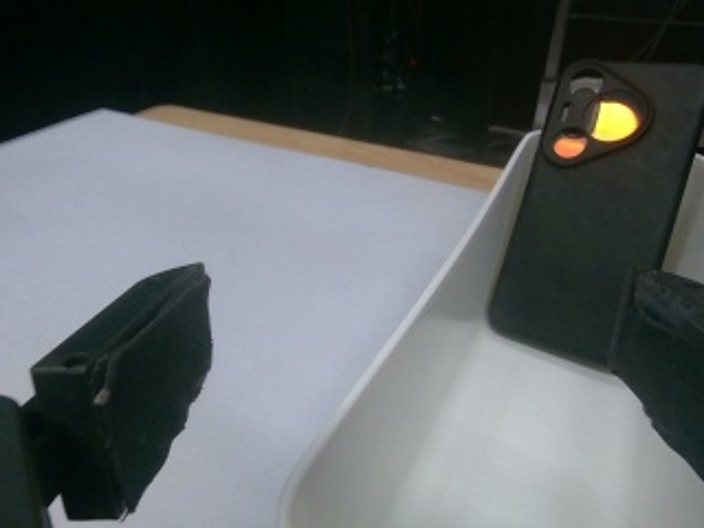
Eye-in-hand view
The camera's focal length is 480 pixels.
- Locate a phone case with one point.
- 601,207
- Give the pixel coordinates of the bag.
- not visible
- Which is closer: point 702,344, point 608,449?
- point 702,344
- How much distance separates the camera from point 603,133 (centimeters)? No need to be exact. Spell it out.
- twenty-five centimetres
